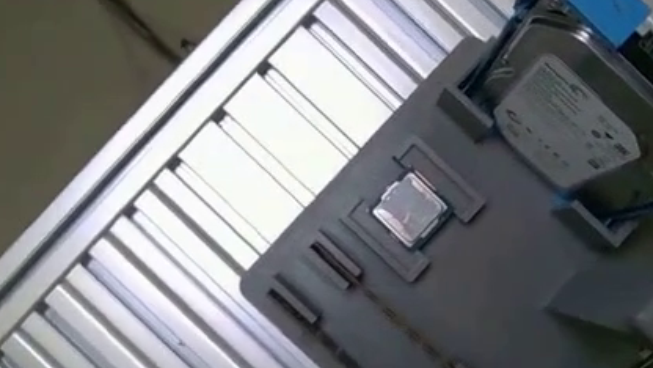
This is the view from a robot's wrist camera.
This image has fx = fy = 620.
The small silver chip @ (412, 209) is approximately 3.6 cm in width.
